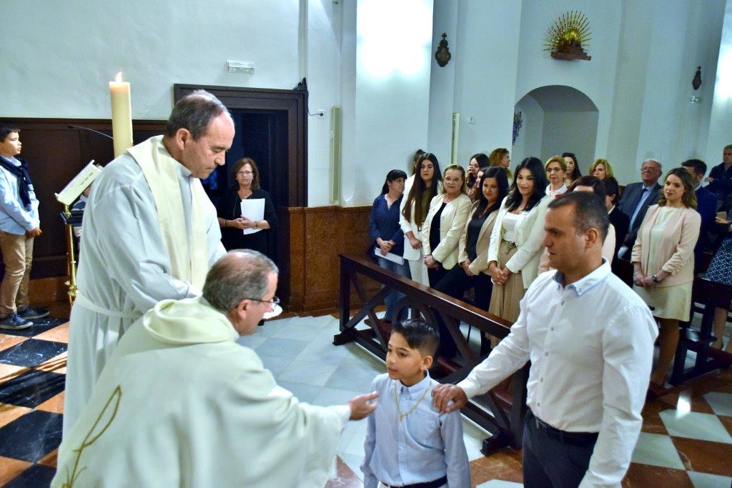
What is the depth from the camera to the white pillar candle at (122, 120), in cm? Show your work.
Edges: (118, 72), (124, 152)
Real span across the view ≈ 32.2 cm
Apparent span = √((124 - 118)² + (152 - 72)²) = 80 px
Focal length ≈ 560 px
Depth = focal length · real span / apparent span = 560 · 32.2 / 80 = 225.4 cm
